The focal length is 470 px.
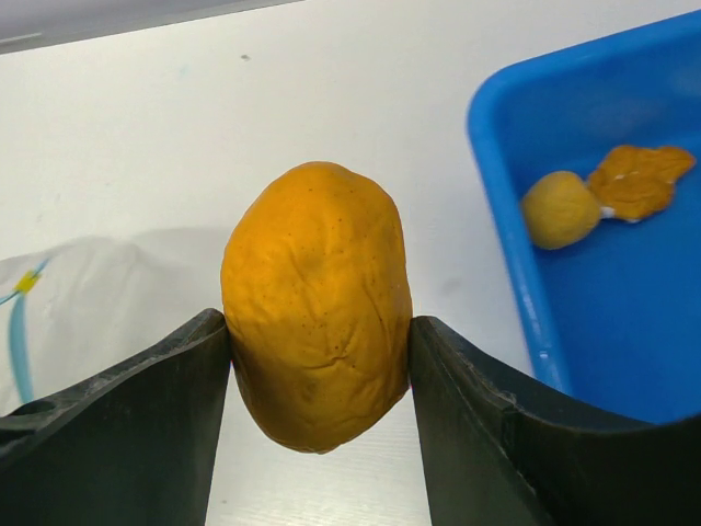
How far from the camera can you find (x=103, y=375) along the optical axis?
3.49 inches

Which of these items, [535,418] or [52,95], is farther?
[52,95]

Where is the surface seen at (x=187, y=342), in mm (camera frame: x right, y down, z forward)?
(-38, 18, 108)

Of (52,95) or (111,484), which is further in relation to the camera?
(52,95)

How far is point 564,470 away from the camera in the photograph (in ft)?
0.18

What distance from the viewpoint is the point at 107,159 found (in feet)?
1.86

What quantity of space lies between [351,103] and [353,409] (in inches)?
16.95

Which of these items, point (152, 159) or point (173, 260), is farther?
point (152, 159)

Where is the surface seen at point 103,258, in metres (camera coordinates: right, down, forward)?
(-0.284, -0.006, 0.528)

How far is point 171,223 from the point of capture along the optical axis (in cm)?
51.8

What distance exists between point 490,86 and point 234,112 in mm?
313

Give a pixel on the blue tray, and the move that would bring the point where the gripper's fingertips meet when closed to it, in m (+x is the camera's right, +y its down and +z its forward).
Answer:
(508, 251), offset (0.108, -0.025, 0.150)

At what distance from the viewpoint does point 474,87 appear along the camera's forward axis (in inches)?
18.68

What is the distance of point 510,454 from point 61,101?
2.392 feet

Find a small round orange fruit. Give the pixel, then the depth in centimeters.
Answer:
[558, 207], 36.7 centimeters

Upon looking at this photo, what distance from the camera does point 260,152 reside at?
20.24 inches

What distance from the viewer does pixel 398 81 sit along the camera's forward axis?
0.50 meters

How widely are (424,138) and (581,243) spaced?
0.573 feet

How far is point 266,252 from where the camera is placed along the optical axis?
0.12 metres
